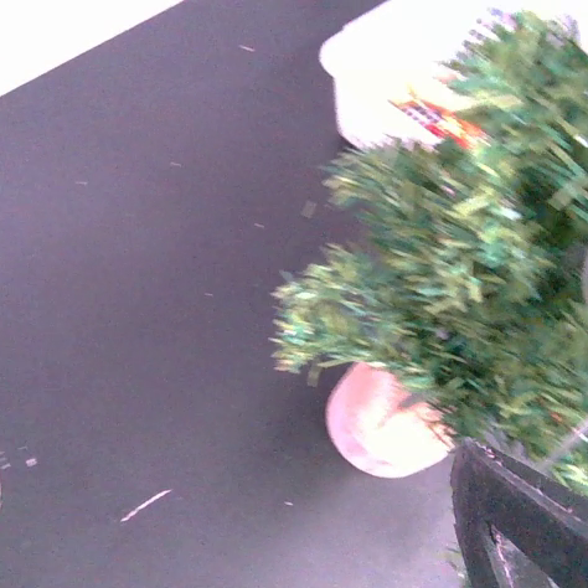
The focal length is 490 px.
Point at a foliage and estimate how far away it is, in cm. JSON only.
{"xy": [462, 210], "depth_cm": 15.8}
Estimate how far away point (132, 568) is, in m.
0.368
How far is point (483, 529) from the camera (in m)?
0.083
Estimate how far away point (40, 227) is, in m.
0.507
